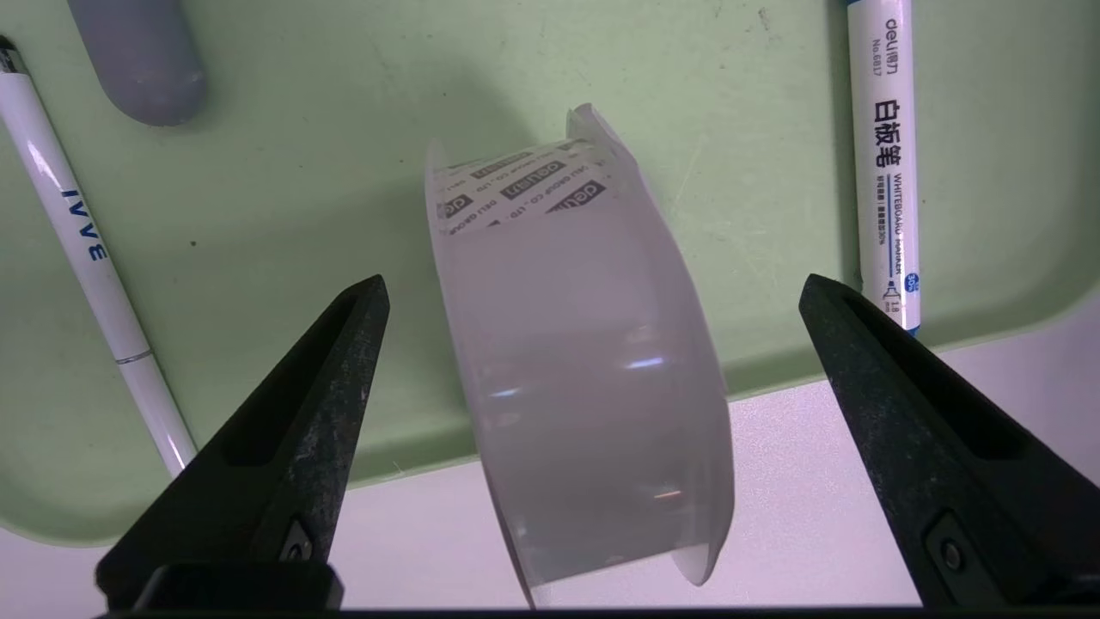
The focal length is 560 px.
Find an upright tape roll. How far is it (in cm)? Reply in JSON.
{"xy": [584, 378], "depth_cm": 8.3}
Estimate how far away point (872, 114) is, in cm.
16.5
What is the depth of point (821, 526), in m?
0.220
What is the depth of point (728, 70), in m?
0.168
